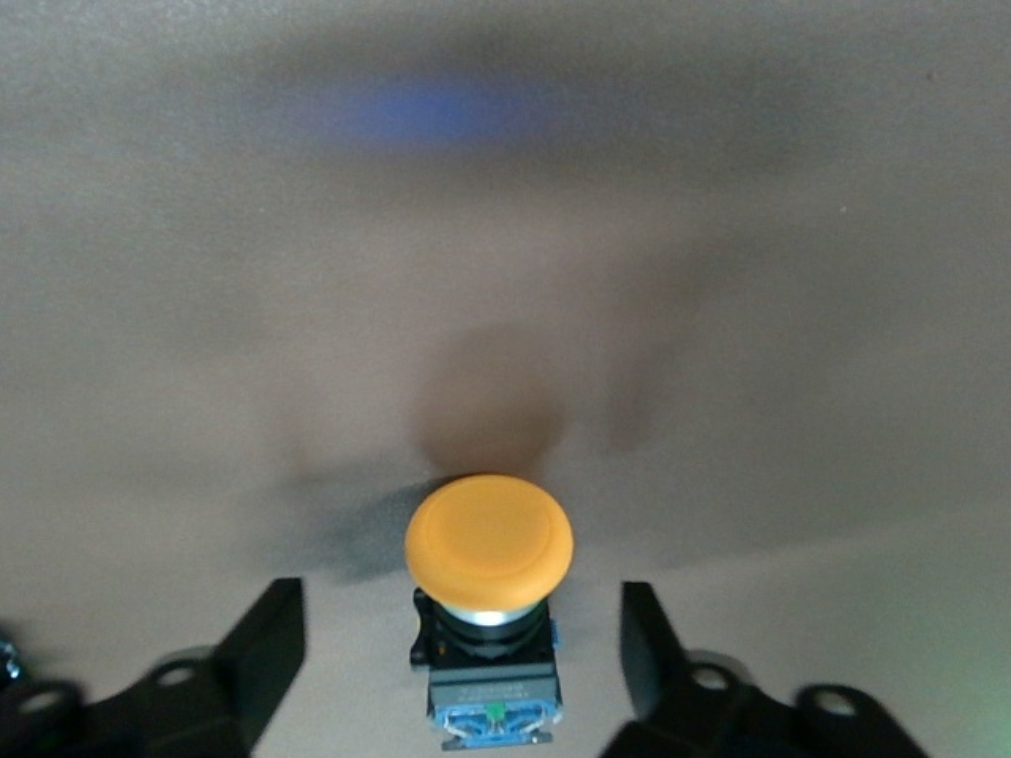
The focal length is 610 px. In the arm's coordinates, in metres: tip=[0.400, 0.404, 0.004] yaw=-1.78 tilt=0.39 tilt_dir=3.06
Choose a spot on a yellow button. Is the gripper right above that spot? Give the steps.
Yellow button: at (490, 537)
Where the gripper would land: (469, 603)
Error right in the image ≈ 0.006 m
Error up in the image ≈ 0.036 m
Image right, in the arm's axes = (cos(yaw), sin(yaw)) = (cos(-1.78), sin(-1.78)) = (-0.208, -0.978)
Image up, in the arm's axes = (-sin(yaw), cos(yaw)) = (0.978, -0.208)
Move = error right × image right + error up × image up = 0.006 × (-0.208, -0.978) + 0.036 × (0.978, -0.208) = (0.034, -0.013) m
New position = tip + move = (0.400, 0.404) + (0.034, -0.013) = (0.434, 0.391) m
Length of the move = √(0.034² + (-0.013)²) = 0.036 m
Lined up (within 0.02 m)? 0.036 ≥ 0.02, so no
